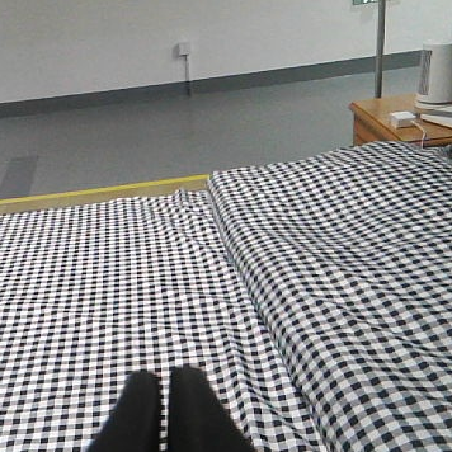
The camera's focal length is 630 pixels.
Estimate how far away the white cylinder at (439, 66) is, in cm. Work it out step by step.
Actual size ~ 17.9 cm
Endpoints: (439, 41), (439, 104)
Size in the image = 104 - 41 = 63 px
Depth = focal length * actual size / size in the image = 630 * 17.9 / 63 = 179.0 cm
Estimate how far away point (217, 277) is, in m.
1.106
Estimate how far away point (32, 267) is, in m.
1.224
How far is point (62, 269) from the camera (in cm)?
119.7
